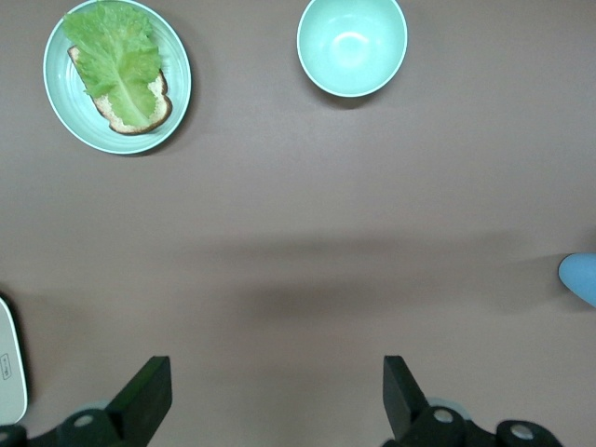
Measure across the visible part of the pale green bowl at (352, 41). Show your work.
Physical span ≈ 13.4 cm
Edges: (297, 48), (405, 48)
Span in pixels = 405 - 297 = 108 px
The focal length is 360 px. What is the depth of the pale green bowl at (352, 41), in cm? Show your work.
Depth = focal length × physical span / span in pixels = 360 × 13.4 / 108 = 44.7 cm
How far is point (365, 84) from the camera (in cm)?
47.3
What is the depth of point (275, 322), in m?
0.560
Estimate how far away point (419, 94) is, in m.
0.497
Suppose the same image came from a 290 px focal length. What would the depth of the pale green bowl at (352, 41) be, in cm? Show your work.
Depth = focal length × physical span / span in pixels = 290 × 13.4 / 108 = 36.0 cm
